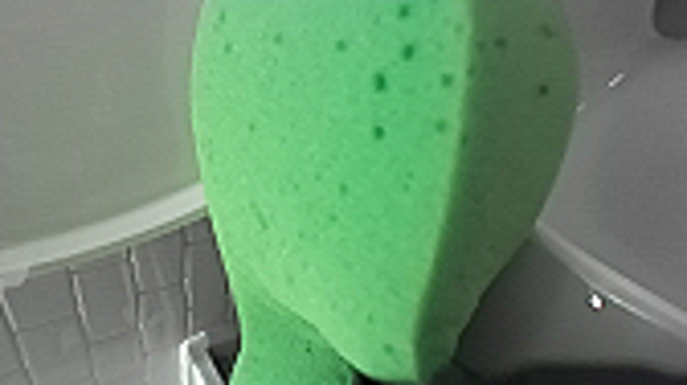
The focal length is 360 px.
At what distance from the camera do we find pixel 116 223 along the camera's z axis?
19.9 cm

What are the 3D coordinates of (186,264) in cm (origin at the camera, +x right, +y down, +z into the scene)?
(-25.6, 11.9, 61.8)

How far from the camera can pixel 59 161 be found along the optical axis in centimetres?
18.6

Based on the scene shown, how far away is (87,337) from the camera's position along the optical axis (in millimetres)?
574

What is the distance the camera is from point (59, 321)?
20.96 inches

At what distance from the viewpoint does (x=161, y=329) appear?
25.73 inches

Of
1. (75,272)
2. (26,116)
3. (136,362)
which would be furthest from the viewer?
(136,362)

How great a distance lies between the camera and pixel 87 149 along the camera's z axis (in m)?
0.19

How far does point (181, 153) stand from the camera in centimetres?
20.6

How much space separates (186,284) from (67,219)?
48.5 cm

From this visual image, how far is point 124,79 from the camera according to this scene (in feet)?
0.62

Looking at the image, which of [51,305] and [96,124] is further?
[51,305]

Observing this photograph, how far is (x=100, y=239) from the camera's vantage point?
19.4cm

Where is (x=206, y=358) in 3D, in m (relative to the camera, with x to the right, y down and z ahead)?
(-0.245, 0.313, 0.686)

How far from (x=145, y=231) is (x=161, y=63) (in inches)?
3.62

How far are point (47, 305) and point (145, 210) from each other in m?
0.46

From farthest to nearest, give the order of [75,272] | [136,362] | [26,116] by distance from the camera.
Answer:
[136,362], [75,272], [26,116]

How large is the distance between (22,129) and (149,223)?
75 millimetres

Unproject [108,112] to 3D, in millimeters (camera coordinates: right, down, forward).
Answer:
(-120, -44, 189)

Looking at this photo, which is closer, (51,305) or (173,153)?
(173,153)

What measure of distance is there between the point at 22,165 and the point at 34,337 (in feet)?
1.63
